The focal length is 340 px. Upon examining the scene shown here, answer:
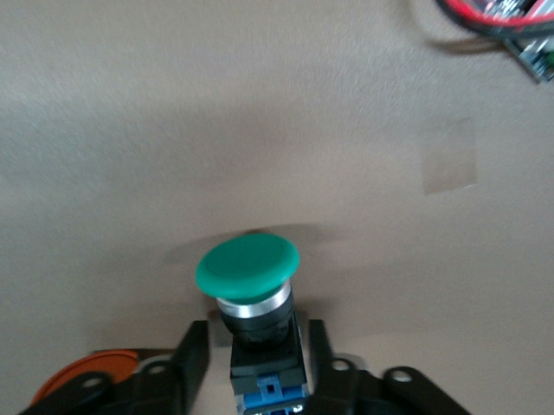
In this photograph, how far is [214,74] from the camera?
0.13m

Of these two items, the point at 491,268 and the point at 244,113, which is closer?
the point at 244,113

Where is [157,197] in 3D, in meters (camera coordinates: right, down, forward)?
(-0.052, -0.006, 0.142)

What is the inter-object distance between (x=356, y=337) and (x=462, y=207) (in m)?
0.08

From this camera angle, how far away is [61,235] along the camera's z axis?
14.5 cm

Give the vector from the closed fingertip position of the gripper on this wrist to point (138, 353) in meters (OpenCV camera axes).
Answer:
(-0.060, 0.008, 0.001)

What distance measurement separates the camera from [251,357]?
0.13 m

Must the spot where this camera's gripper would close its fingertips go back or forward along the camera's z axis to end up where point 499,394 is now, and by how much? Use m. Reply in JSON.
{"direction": "forward", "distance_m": 0.019}

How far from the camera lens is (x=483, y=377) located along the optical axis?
17.9 cm

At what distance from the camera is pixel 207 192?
0.14m

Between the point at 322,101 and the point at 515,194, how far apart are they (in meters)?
0.10

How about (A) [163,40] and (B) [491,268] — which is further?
(B) [491,268]

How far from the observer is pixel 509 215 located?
15.2 centimetres

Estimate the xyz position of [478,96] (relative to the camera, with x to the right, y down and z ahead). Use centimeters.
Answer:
(8.1, -4.7, 13.6)

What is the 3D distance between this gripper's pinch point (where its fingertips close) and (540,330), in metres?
0.14

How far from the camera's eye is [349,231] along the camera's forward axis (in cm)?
15.1

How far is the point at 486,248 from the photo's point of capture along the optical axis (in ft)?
0.51

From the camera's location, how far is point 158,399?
9.2 centimetres

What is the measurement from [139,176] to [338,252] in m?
0.09

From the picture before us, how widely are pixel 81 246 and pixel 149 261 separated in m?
0.03

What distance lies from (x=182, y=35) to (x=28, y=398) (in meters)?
0.19

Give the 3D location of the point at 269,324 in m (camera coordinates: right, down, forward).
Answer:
(-0.004, 0.043, 0.126)

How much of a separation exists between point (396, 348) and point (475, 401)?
6.1cm

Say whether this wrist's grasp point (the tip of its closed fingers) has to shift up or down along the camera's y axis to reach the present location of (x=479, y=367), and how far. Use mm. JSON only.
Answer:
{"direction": "down", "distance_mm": 21}
